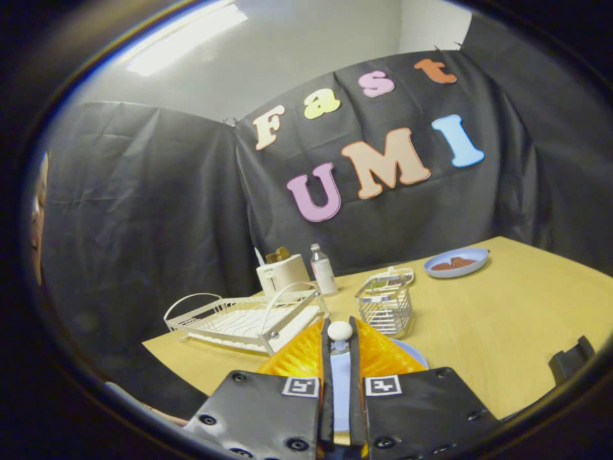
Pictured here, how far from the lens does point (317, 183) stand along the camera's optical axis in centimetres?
106.0

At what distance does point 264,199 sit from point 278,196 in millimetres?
98

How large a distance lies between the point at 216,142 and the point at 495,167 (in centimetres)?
155.3

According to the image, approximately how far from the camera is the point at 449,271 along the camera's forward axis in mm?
412

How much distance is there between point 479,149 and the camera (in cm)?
60.0

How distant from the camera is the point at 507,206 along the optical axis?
551 mm

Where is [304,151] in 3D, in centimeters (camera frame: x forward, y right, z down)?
(108.4, -2.3, -49.7)

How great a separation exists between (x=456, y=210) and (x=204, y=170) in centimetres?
132.0

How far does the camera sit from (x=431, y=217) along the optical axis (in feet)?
2.536

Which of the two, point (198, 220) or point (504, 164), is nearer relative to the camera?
point (504, 164)

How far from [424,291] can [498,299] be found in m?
0.194

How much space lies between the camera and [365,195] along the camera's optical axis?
3.044 ft

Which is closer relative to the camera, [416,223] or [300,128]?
[416,223]

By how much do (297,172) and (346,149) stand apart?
30.1cm

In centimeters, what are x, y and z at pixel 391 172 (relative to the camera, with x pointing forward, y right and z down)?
(85.0, 37.1, -30.3)

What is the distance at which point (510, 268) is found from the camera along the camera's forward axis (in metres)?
0.301

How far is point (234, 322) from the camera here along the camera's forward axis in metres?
0.564

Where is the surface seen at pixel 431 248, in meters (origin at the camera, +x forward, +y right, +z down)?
(0.778, 0.530, 0.090)

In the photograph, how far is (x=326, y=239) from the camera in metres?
1.056

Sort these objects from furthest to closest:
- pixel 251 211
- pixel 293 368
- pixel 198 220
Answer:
pixel 251 211, pixel 198 220, pixel 293 368

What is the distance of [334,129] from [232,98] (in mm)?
1007

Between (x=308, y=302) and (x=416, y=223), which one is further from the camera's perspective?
(x=416, y=223)

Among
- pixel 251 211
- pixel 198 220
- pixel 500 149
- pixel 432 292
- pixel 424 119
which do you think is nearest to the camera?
pixel 432 292
